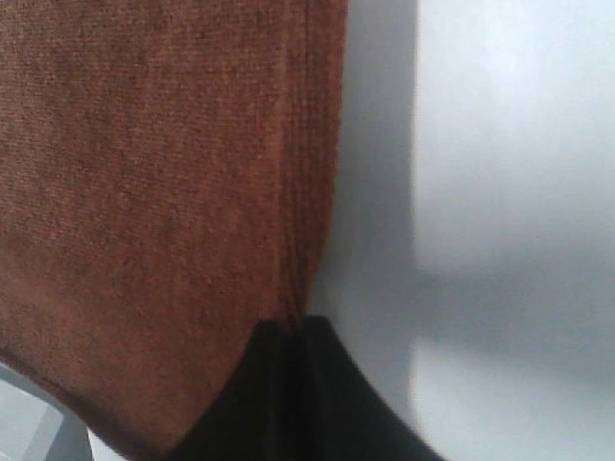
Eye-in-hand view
the surface at [374, 243] distance to camera = 0.136 m
the surface at [147, 180] depth value = 0.155 m
the surface at [448, 91] depth value = 0.118 m
the surface at [485, 354] or the surface at [79, 112] in front = the surface at [485, 354]
